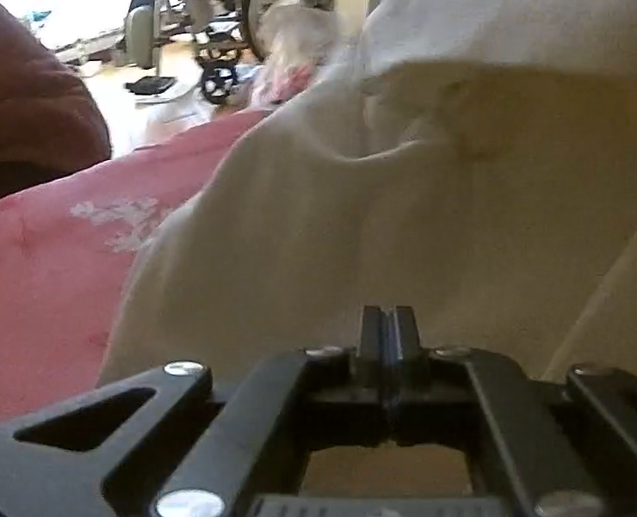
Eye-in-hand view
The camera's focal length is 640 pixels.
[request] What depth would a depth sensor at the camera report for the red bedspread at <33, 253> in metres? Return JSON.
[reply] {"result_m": 0.600}
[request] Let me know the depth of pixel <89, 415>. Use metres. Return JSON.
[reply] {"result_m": 0.085}
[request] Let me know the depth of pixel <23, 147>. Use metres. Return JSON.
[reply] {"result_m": 0.935}
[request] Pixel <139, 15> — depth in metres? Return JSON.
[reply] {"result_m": 2.160}
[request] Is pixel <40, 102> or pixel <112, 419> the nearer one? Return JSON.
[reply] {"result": "pixel <112, 419>"}
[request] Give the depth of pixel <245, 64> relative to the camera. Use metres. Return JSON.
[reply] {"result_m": 2.102}
